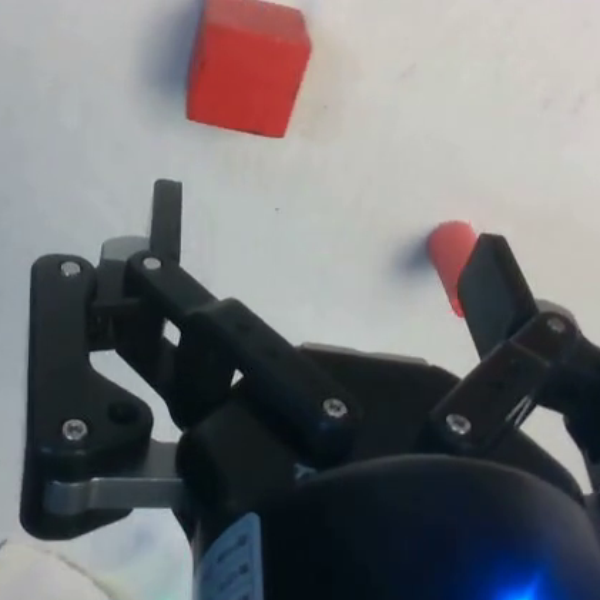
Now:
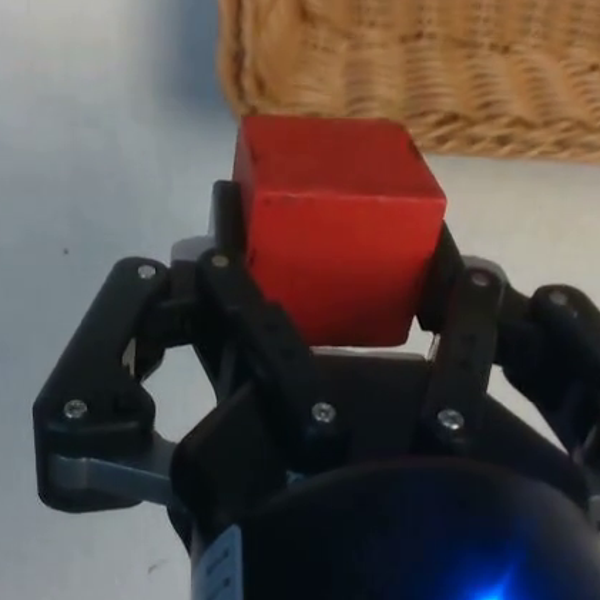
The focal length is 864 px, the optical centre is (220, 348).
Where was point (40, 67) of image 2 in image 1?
out of view
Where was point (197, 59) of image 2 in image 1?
out of view
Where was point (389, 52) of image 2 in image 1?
out of view
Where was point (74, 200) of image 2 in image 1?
out of view
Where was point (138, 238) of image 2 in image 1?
out of view
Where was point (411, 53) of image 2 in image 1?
out of view
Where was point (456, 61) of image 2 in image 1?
out of view
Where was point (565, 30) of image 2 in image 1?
out of view
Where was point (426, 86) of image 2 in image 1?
out of view
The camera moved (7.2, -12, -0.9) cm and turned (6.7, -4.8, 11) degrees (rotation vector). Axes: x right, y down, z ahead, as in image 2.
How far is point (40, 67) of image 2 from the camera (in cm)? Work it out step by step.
In image 1: out of view, so can't triangulate
Estimated depth ~ 38.6 cm
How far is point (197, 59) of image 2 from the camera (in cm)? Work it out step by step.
In image 1: out of view, so can't triangulate
Estimated depth ~ 38.8 cm
